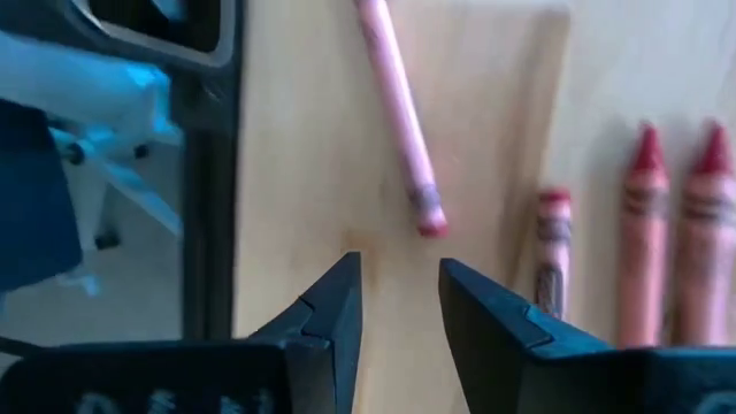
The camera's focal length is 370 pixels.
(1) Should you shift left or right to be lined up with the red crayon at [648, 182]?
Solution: right
